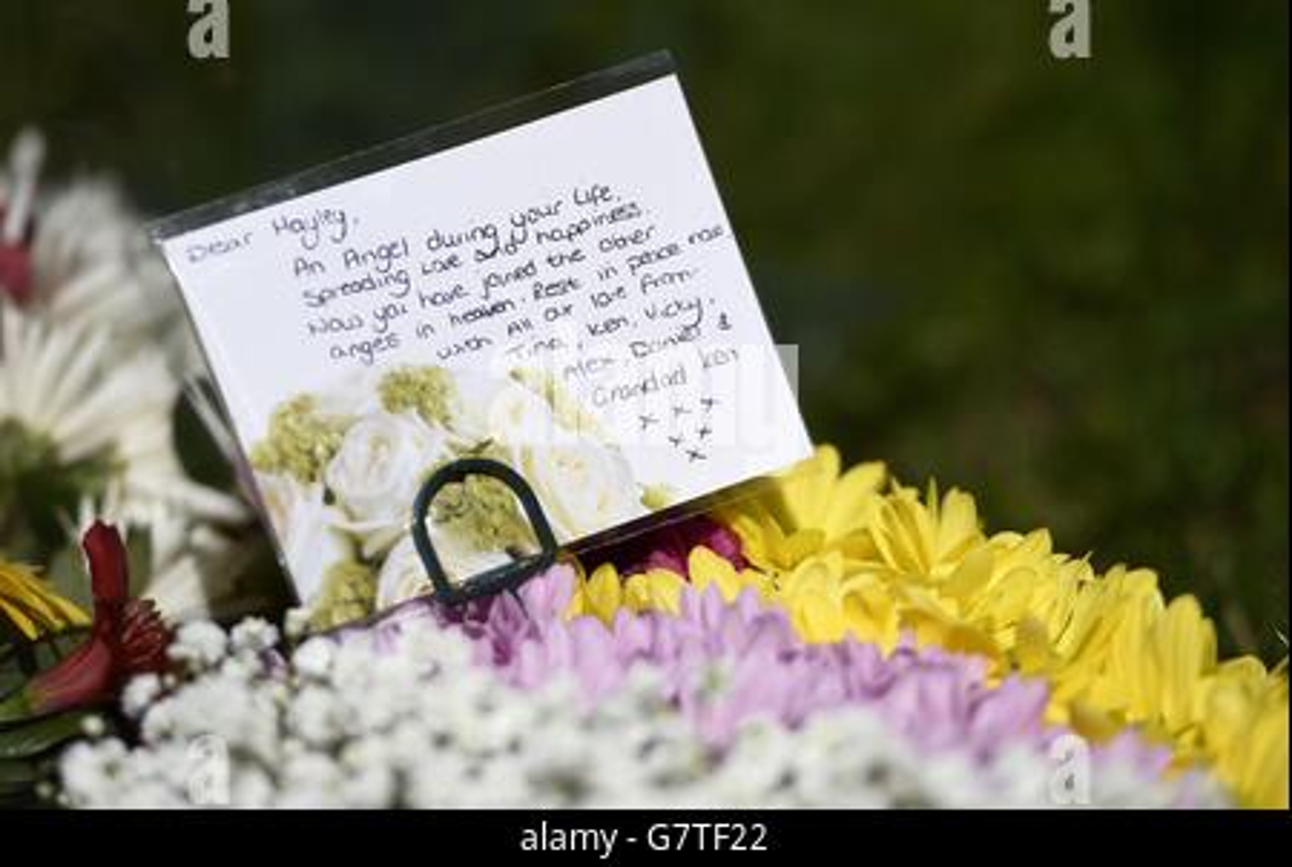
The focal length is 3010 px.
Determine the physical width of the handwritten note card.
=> 10.0 cm.
